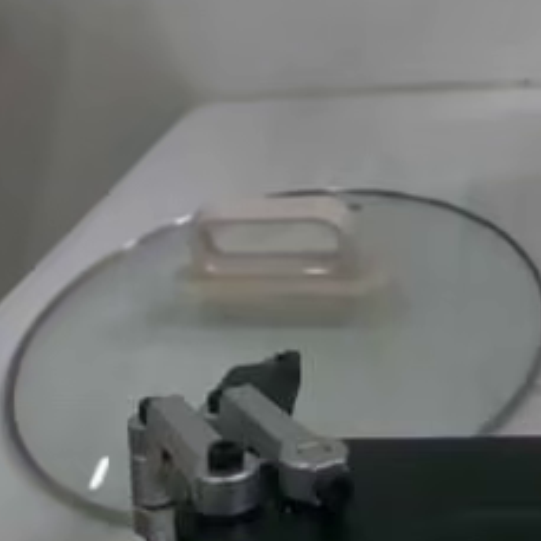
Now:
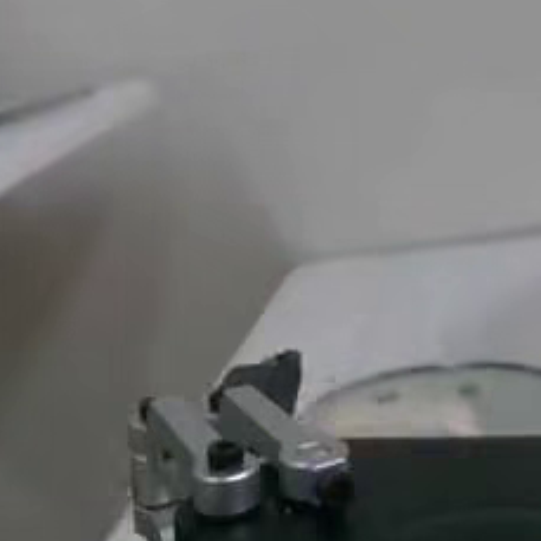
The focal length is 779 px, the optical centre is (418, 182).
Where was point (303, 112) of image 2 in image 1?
out of view
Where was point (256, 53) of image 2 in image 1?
out of view
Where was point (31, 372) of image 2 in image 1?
out of view
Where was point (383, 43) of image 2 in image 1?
out of view
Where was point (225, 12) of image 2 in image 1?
out of view
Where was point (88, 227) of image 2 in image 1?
out of view
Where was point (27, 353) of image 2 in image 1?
out of view
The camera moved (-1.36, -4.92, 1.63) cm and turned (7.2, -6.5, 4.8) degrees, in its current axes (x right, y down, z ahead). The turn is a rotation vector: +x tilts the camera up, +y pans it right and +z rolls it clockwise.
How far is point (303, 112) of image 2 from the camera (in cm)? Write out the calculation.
Same point in image 1: out of view, so can't triangulate
Estimated depth ≈ 72.5 cm
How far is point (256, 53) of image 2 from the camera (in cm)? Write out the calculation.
Same point in image 1: out of view, so can't triangulate
Estimated depth ≈ 71.3 cm
